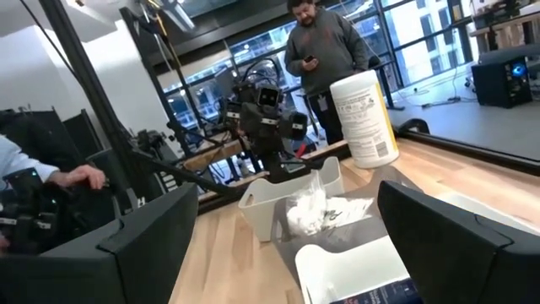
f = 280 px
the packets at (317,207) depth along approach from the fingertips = 0.27 m
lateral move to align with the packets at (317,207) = right by 0.06 m
